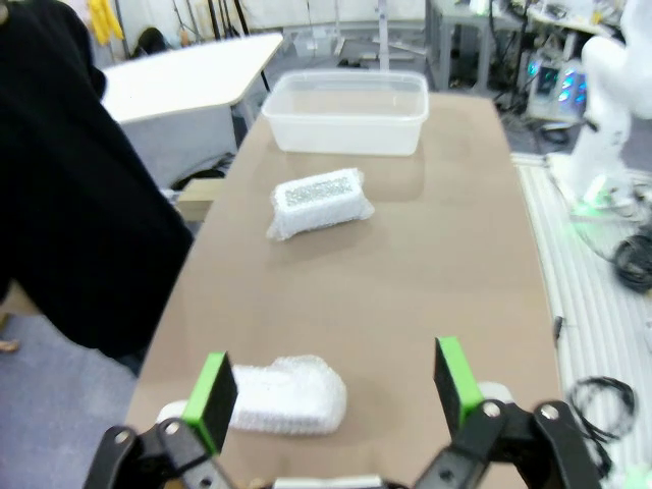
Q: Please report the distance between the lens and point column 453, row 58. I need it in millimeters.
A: 2423 millimeters
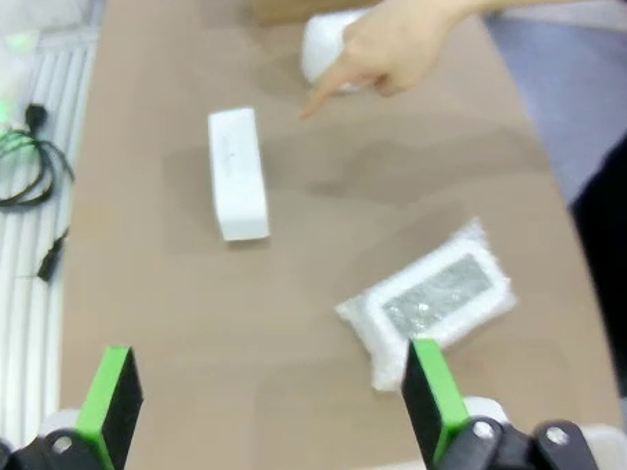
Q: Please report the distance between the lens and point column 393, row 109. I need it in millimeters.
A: 626 millimeters
